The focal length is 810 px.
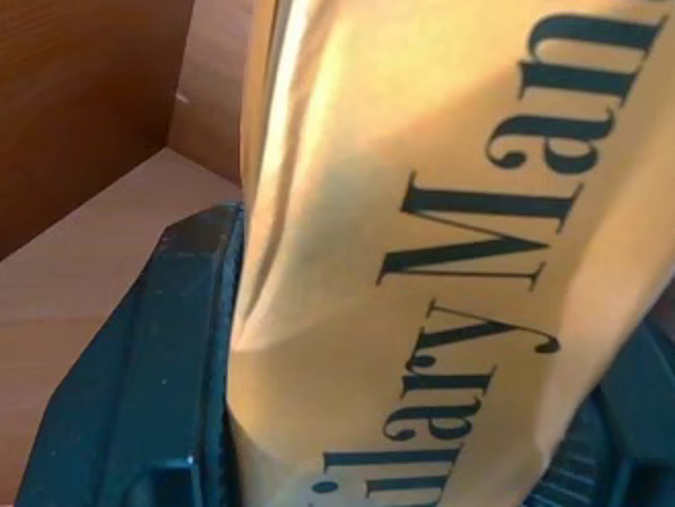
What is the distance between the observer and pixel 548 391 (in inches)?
2.59

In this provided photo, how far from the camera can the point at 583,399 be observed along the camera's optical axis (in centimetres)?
6.8

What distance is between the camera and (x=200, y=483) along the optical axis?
0.198 feet

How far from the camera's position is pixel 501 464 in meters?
0.071

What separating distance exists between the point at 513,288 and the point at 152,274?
3.2cm

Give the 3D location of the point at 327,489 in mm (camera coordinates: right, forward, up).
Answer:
(-1, 69, -19)

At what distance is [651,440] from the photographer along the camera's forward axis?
0.218ft

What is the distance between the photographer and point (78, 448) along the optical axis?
0.061 metres

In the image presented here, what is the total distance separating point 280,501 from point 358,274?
24mm

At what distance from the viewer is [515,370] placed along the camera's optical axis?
0.210ft

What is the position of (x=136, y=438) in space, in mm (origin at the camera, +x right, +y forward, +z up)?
(-15, 61, -14)

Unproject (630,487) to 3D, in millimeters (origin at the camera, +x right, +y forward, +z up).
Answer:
(23, 66, -18)

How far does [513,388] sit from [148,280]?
0.107 feet

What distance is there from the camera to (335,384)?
2.46 inches

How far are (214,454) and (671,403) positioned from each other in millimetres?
37

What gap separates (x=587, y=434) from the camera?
0.069m

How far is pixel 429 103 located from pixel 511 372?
0.023 meters

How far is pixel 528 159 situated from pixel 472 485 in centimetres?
3.0
